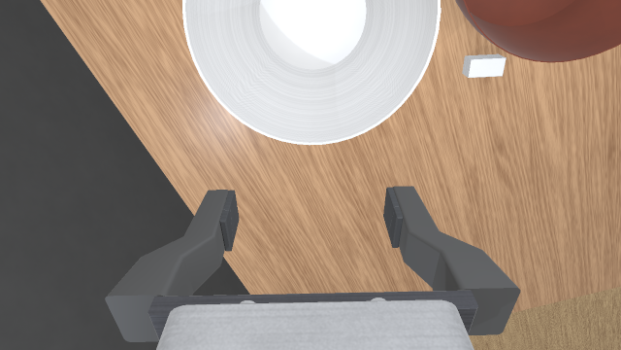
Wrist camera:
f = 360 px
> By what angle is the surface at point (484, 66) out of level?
0 deg
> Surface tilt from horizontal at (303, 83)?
62 deg
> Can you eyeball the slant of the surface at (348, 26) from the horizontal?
0 deg
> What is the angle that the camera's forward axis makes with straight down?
30 deg
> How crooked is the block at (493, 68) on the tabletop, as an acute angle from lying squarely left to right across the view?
3 deg
